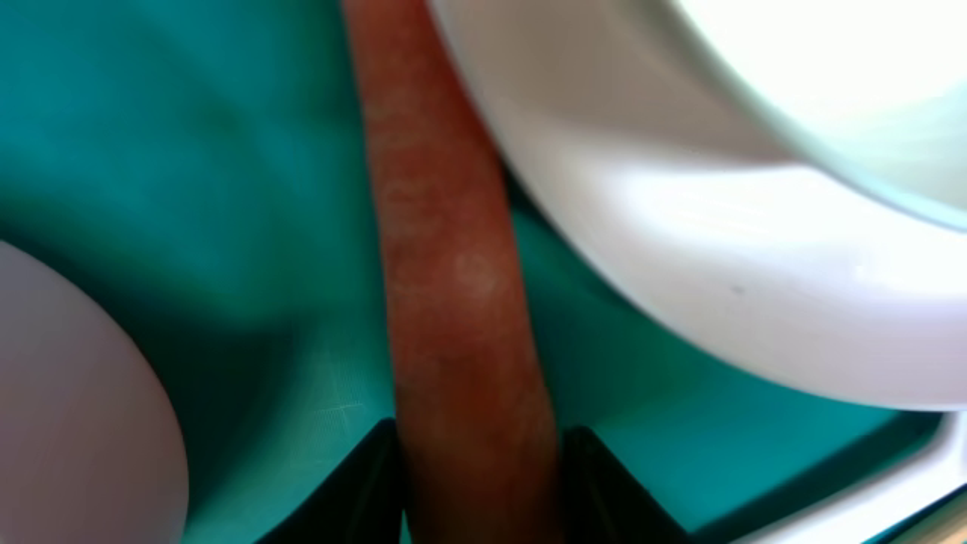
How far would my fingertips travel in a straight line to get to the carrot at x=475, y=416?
17 mm

